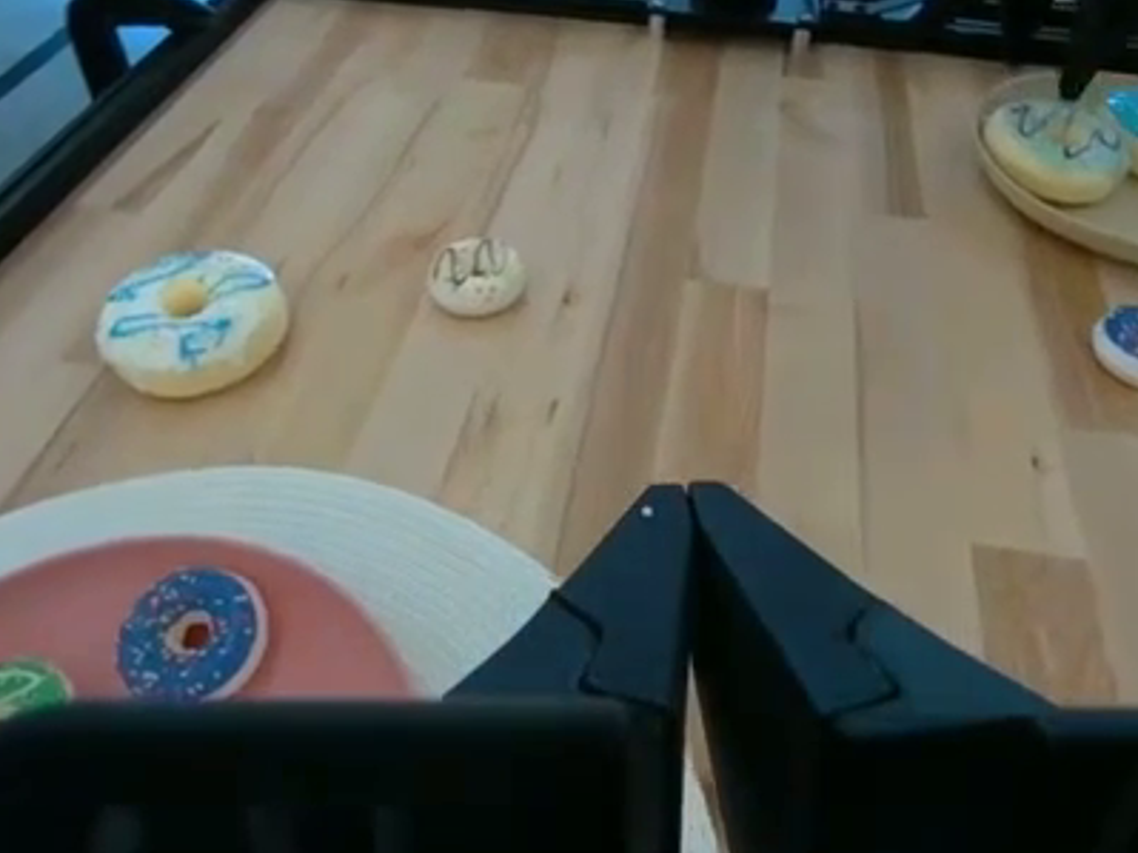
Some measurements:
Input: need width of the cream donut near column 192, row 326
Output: 8 cm.
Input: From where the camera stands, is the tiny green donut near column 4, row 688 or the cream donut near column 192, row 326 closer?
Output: The tiny green donut.
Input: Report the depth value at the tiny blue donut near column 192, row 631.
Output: 31 cm.
